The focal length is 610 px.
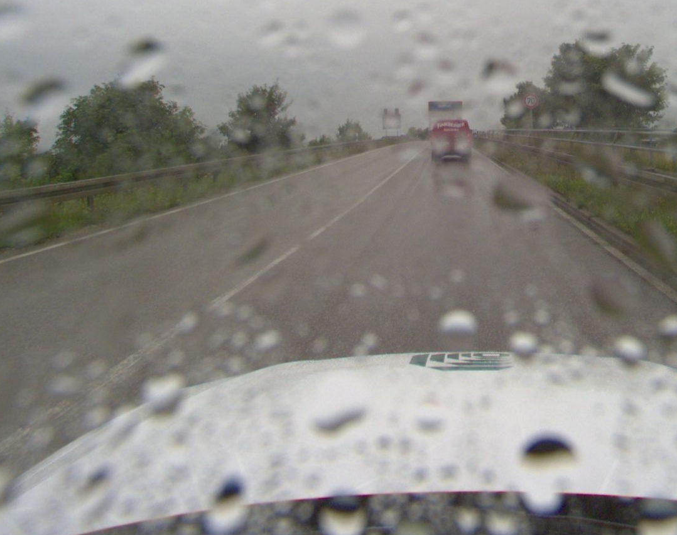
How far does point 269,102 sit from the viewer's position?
36.9 metres

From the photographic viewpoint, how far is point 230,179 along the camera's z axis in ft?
63.7

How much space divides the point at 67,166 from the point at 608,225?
724 inches

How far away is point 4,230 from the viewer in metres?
10.3

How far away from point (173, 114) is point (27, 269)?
57.3ft

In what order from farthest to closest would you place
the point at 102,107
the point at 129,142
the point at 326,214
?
the point at 102,107 → the point at 129,142 → the point at 326,214

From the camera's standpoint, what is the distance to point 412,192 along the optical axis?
14272 mm

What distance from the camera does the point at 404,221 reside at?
32.8 feet

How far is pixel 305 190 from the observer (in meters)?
15.9

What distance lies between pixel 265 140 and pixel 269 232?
29034mm

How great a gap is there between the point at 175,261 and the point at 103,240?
2402 mm

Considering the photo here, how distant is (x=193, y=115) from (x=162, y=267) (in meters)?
15.6

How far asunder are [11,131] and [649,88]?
86.5 ft

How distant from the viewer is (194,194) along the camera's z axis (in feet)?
51.4

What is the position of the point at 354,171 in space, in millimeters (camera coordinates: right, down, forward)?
(605, -3238, 21462)

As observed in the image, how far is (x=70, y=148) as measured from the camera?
2274 centimetres

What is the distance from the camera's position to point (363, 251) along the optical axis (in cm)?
781

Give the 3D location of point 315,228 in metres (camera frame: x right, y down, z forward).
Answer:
(-0.31, -0.60, 9.78)

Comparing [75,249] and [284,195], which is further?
[284,195]

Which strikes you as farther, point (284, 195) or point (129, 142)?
point (129, 142)

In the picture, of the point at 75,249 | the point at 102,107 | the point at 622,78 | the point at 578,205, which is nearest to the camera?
the point at 75,249

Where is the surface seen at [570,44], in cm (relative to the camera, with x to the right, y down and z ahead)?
(1589, -1475, 3814)

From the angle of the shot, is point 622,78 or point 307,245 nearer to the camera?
point 307,245
